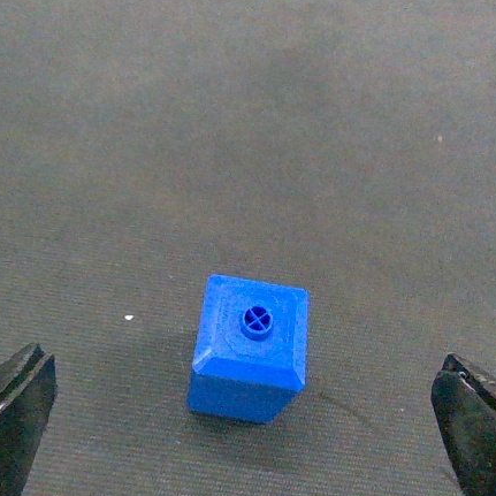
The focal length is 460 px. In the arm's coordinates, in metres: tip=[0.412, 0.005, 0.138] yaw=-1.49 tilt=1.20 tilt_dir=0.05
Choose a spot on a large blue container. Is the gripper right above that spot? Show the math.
Large blue container: pixel (249, 367)
Spot straight below the gripper: (210, 486)
Error right in the picture ≈ 0.011 m
Error up in the picture ≈ 0.029 m
Picture right, in the arm's axes = (cos(yaw), sin(yaw)) = (cos(-1.49), sin(-1.49)) = (0.081, -0.997)
Picture up, in the arm's axes = (-sin(yaw), cos(yaw)) = (0.997, 0.081)
Move = error right * picture right + error up * picture up = 0.011 * (0.081, -0.997) + 0.029 * (0.997, 0.081) = (0.030, -0.009) m
Target = tip + move = (0.412, 0.005) + (0.030, -0.009) = (0.442, -0.004) m
Length of the move = sqrt(0.030^2 + (-0.009)^2) = 0.031 m
Lined up (within 0.02 m)? 0.031 >= 0.02, so no
